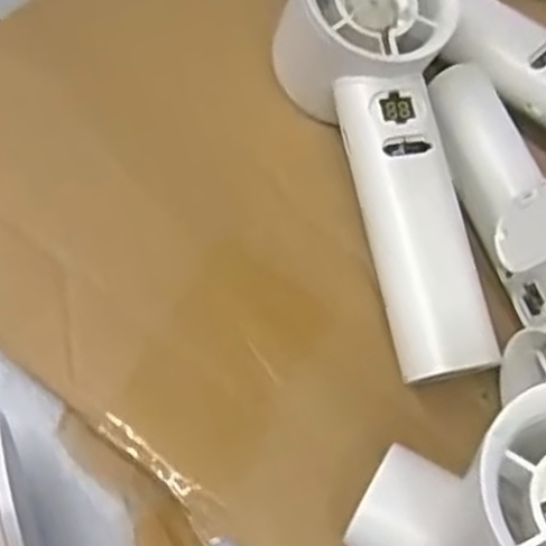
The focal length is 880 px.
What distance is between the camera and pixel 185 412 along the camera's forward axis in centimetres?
28.1

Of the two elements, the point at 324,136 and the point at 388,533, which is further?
the point at 324,136

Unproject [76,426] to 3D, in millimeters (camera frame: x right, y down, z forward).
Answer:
(-61, 48, 281)

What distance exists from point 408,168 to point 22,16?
0.161 meters

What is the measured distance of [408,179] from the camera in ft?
0.967

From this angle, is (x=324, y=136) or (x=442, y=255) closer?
(x=442, y=255)

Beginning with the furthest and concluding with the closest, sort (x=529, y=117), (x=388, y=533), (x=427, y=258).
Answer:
(x=529, y=117), (x=427, y=258), (x=388, y=533)

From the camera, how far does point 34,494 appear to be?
0.279 meters

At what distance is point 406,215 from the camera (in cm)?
29.2

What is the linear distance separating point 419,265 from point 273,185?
68mm

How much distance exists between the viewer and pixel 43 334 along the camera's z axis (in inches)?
11.33

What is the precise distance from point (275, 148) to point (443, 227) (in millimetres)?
74

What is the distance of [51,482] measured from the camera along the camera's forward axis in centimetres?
27.9

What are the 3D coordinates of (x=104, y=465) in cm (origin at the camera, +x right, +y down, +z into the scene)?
(-5.2, 5.9, 27.8)

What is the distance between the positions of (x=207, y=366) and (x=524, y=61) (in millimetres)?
162

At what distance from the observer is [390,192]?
29.3 cm

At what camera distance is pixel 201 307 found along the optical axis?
11.76 inches

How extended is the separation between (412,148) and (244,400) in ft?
0.331

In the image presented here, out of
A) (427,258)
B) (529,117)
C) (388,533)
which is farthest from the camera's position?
(529,117)

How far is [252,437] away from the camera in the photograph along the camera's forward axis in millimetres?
279

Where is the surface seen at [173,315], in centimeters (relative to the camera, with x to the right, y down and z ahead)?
(-3.3, 1.4, 29.5)

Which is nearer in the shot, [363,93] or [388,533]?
[388,533]
